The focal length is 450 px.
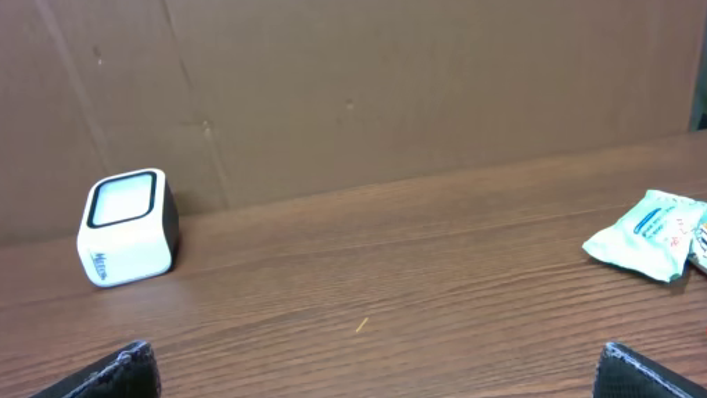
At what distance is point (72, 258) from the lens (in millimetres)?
599

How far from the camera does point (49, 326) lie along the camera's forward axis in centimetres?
46.3

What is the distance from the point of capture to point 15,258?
0.630 m

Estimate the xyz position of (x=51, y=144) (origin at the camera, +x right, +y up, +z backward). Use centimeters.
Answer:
(-40.9, 7.3, -62.7)

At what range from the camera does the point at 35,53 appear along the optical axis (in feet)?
1.890

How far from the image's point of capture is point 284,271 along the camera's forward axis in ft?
1.579

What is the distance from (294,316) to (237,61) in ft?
1.142

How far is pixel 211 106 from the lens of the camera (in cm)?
60.9

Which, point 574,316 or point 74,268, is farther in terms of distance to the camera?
point 74,268

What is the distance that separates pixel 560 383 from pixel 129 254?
44.2 cm

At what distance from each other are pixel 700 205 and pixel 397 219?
30.5 cm

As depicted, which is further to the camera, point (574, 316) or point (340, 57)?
point (340, 57)

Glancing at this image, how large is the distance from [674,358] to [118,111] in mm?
656

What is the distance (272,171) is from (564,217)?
0.389 meters

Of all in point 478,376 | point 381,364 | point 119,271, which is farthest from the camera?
point 119,271

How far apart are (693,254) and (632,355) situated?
364 mm

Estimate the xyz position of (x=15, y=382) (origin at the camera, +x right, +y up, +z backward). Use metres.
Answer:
(-0.288, -0.157, -0.395)

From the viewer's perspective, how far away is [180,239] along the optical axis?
593 mm

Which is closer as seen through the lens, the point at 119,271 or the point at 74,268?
the point at 119,271

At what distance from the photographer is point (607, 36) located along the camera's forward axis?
0.585m

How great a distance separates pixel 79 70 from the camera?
1.922ft

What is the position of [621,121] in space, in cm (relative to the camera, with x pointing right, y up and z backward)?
(39.1, 11.3, -63.4)

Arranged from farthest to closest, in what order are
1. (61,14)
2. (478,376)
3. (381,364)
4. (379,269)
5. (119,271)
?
1. (61,14)
2. (119,271)
3. (379,269)
4. (381,364)
5. (478,376)
